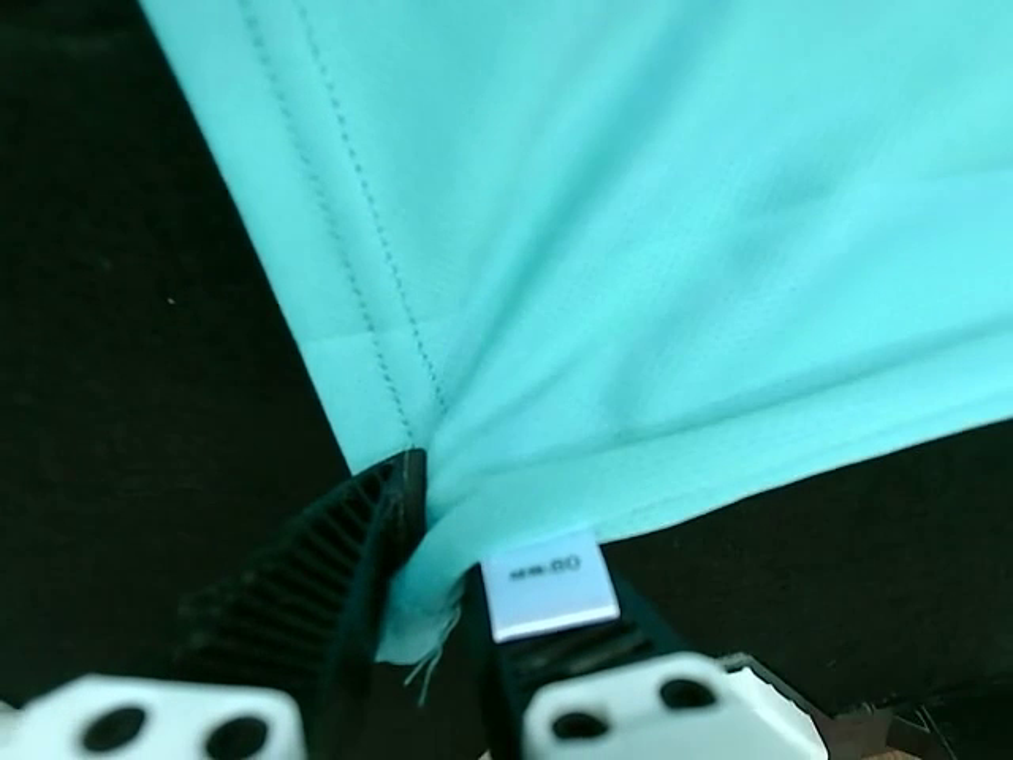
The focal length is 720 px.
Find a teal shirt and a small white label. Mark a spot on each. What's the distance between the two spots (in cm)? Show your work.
Teal shirt: pixel (633, 238), depth ≈ 12.7 cm
Small white label: pixel (546, 591), depth ≈ 9.4 cm
Difference across the image ≈ 5.5 cm
Depth difference = 12.7 - 9.4 = 3.3 cm
Straight-line distance = √(difference across the image² + depth difference²) = √(5.5² + 3.3²) = 6.4 cm
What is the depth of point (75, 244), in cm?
13.0
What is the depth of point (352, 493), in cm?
11.5
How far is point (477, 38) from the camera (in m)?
0.110
